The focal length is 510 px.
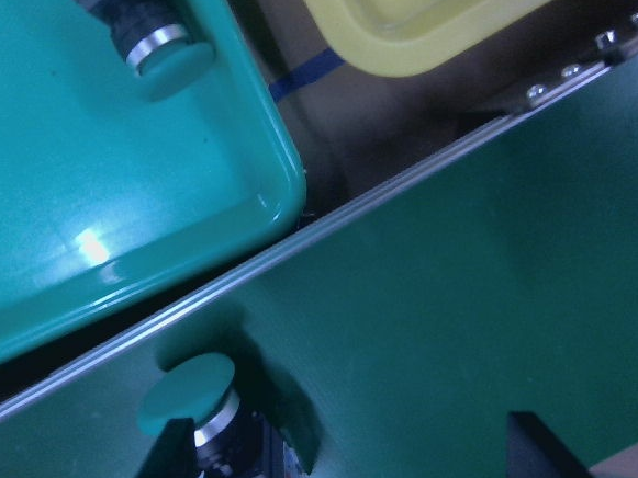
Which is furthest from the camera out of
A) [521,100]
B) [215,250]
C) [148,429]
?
[215,250]

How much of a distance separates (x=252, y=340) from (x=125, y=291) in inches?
3.00

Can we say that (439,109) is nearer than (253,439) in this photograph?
No

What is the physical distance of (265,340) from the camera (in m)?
0.20

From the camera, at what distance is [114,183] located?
0.25 metres

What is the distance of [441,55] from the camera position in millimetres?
215

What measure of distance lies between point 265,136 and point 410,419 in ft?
0.45

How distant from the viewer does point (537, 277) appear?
0.20 meters

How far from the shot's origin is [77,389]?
20.3 cm

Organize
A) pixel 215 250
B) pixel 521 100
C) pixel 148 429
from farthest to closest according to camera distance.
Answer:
pixel 215 250 → pixel 521 100 → pixel 148 429

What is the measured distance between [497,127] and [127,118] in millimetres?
167

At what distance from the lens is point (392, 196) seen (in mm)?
189

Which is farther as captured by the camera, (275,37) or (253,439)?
(275,37)

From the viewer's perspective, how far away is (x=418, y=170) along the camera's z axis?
197 millimetres

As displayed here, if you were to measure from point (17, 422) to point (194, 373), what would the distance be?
8.1cm

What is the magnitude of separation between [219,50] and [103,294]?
0.410 feet

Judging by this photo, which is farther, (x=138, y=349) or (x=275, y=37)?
(x=275, y=37)

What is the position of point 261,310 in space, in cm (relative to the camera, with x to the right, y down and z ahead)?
(-2.2, 2.8, 19.8)

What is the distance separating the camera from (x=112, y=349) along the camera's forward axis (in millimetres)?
200

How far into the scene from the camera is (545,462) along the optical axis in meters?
0.12

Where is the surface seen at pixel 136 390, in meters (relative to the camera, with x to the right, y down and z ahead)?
(-0.074, 0.061, 0.204)

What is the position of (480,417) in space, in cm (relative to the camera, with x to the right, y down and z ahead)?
(6.7, 7.5, 21.3)

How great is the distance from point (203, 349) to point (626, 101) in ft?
0.60
